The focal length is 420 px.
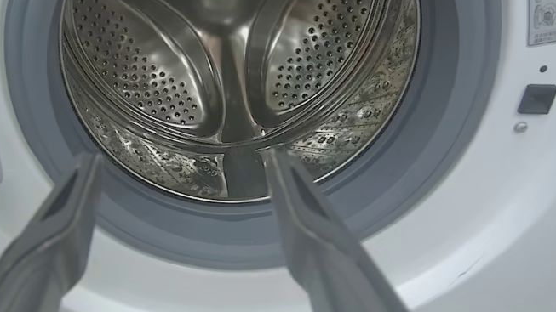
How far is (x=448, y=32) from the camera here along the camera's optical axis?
0.32m

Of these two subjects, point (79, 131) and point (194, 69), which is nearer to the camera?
point (79, 131)

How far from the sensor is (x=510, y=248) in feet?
1.26

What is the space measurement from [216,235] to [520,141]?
0.834 ft

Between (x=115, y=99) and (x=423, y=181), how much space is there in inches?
20.41

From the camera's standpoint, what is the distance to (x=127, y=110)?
0.70 metres

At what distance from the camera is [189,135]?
0.74 meters

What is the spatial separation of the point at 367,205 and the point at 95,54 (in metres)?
0.51

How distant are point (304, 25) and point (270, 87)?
114 millimetres

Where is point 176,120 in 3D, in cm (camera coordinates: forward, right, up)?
(72.6, -17.8, 6.2)

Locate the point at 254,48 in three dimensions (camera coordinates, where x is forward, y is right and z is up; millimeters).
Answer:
(683, -39, 175)

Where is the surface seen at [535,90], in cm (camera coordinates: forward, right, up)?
(33.4, 18.1, 4.7)

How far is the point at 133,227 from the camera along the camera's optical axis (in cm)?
34.8

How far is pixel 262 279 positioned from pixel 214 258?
5.2 centimetres

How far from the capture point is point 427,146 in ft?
1.14

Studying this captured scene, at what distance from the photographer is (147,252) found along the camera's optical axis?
1.188 feet

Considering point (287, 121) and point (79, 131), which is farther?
point (287, 121)

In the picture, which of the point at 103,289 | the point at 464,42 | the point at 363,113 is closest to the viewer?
the point at 464,42

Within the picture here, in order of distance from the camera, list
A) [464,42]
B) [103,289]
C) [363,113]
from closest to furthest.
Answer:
[464,42], [103,289], [363,113]

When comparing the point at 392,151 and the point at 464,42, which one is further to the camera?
the point at 392,151

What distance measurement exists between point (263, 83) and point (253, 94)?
0.03 metres

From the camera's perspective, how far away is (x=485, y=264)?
0.39 metres

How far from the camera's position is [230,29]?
65.5 centimetres
